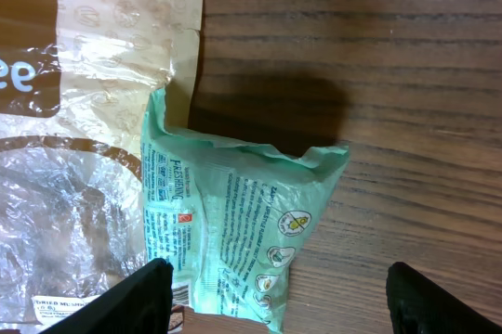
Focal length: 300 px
Ignoring the half of the frame that the part of the snack bag at (85, 52) is missing from, which half remains to look at, left or right?
left
If the image centre were the origin and the x-axis pointed left, would the snack bag at (85, 52)'s x value be negative or positive?
positive
